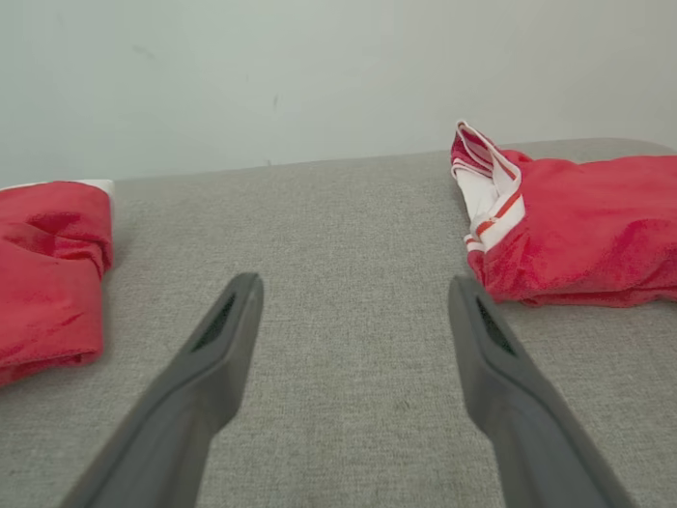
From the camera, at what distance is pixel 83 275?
0.249 metres

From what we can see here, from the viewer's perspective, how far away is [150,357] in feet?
0.779

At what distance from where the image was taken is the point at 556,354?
0.712ft

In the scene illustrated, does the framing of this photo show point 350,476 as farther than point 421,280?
No

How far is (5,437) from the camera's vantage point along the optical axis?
0.214 m

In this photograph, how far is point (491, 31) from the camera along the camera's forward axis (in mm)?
589

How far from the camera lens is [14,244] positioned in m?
0.247

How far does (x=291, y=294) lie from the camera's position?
26.5cm

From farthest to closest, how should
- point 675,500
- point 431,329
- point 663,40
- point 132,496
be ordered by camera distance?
point 663,40
point 431,329
point 675,500
point 132,496

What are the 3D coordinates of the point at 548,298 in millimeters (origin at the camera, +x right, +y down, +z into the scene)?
(104, 22, 237)

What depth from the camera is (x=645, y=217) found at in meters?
0.227

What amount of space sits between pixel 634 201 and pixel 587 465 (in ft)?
0.789

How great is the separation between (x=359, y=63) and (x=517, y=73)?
21.3 centimetres

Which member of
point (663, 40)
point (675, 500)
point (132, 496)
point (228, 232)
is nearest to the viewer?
point (132, 496)

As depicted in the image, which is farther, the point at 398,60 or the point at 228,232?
the point at 398,60

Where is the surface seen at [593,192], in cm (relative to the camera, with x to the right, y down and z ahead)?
(15.1, -3.6, 27.4)

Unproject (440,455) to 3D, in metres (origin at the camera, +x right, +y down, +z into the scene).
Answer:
(0.039, 0.077, 0.187)

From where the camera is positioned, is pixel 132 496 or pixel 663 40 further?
pixel 663 40

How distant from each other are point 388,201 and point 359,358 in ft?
0.485

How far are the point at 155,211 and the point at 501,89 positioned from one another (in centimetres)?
48.5

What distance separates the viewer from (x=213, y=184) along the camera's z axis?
405mm

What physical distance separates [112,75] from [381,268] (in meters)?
0.560

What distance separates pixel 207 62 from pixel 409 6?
0.275 metres
